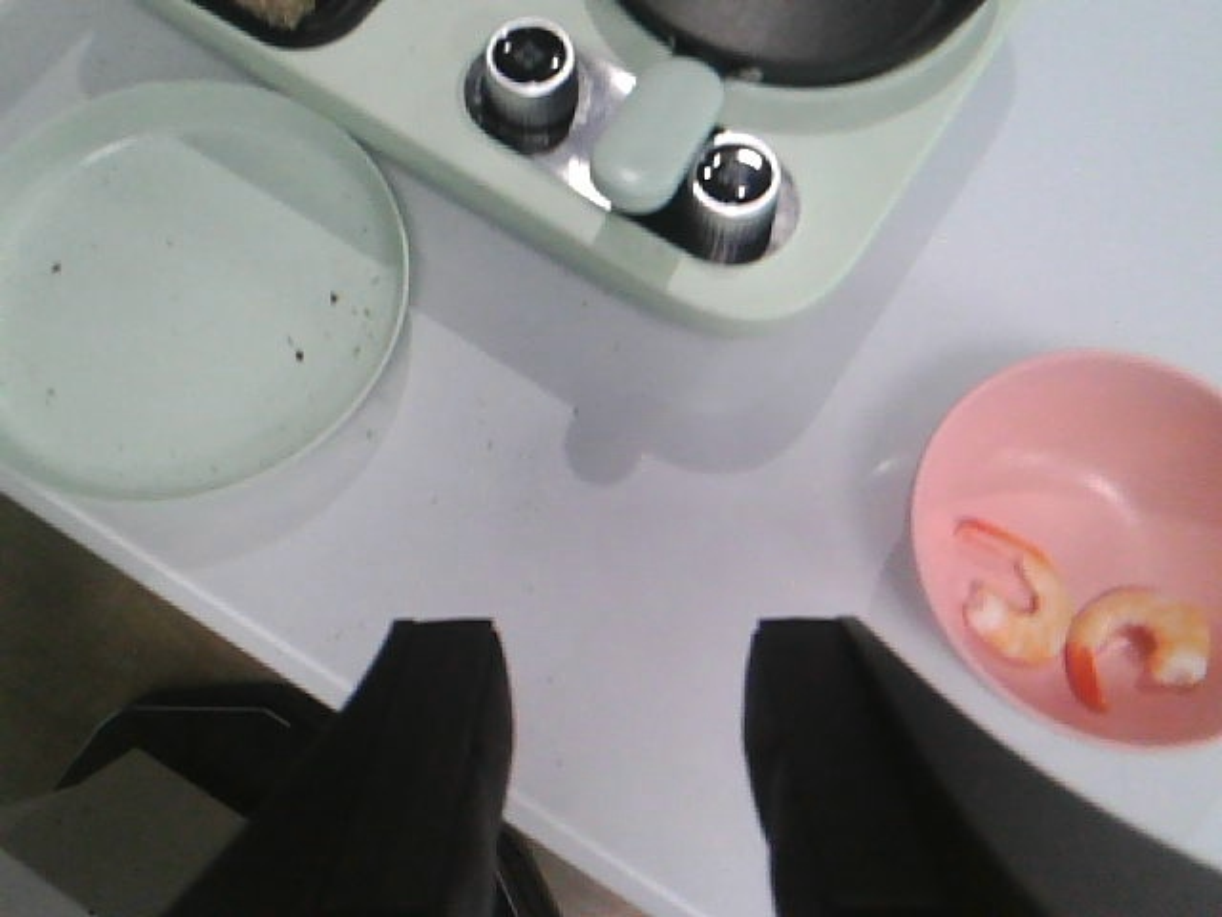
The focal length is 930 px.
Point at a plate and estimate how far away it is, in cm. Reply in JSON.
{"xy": [205, 239], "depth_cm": 38.5}
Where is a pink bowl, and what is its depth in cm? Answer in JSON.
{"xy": [1083, 449], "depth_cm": 34.9}
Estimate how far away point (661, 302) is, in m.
0.34
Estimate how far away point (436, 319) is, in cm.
38.0
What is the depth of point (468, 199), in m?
0.36
